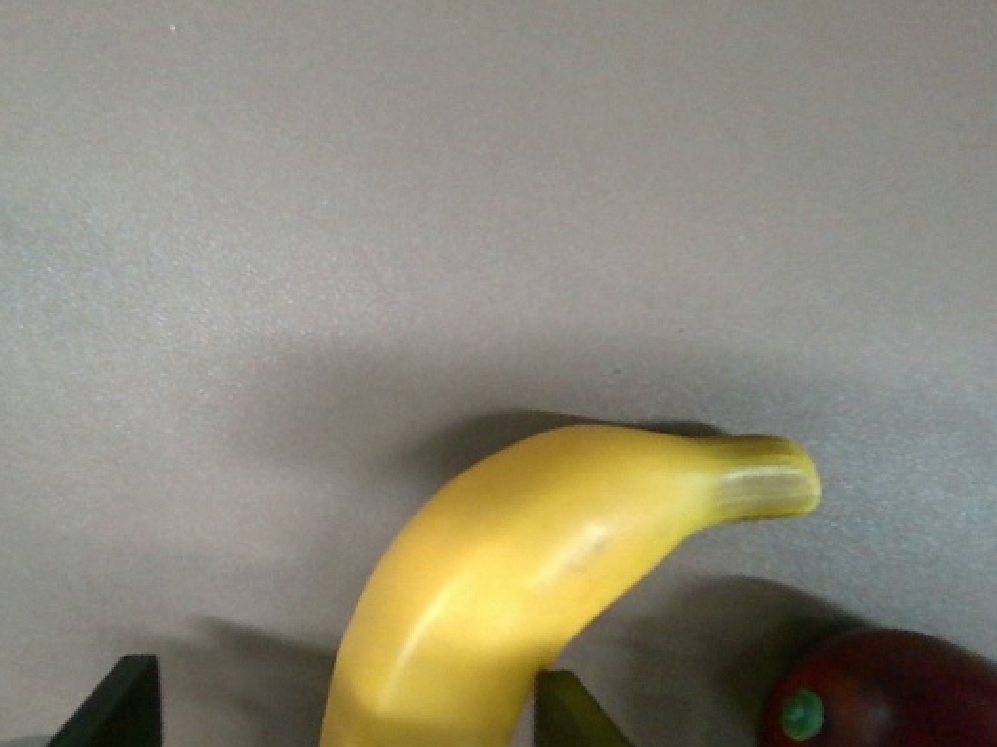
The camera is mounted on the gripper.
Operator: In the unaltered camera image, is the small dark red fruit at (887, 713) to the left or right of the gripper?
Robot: right
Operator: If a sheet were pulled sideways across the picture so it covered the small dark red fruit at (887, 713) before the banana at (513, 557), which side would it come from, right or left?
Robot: right
